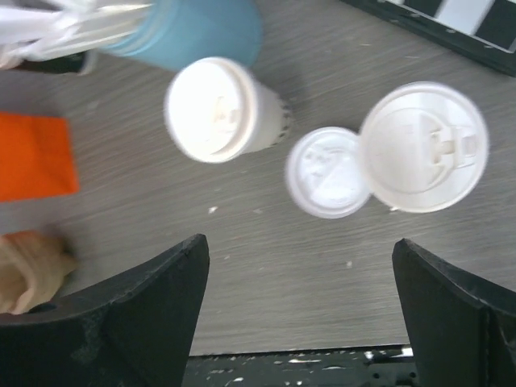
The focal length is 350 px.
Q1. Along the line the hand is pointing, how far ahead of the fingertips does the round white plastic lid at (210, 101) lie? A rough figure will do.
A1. Close to 7in.

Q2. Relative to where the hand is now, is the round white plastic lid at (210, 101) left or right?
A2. Easy: left.

